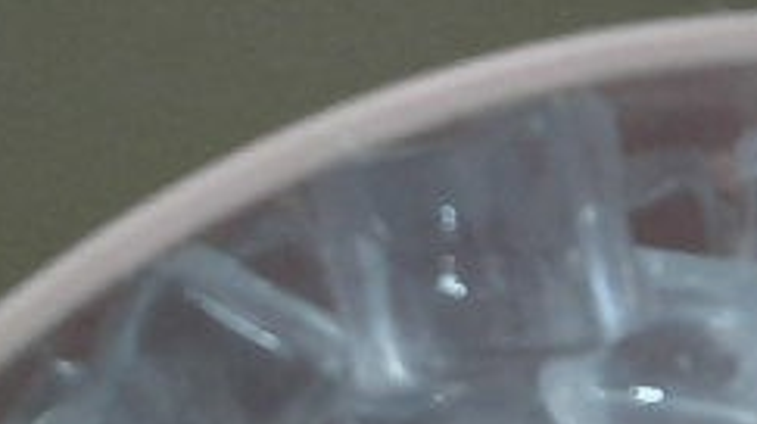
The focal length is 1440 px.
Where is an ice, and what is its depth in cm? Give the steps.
Location: (475, 247)
Endpoints: (330, 291), (623, 207)
Span in the image = sqrt((623 - 330)^2 + (291 - 207)^2) = 305 px
True span: about 2.7 cm
Distance from the camera = focal length * true span / span in the image = 1440 * 2.7 / 305 = 12.7 cm
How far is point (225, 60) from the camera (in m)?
0.199
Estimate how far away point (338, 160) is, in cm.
10.7
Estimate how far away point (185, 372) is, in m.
0.122
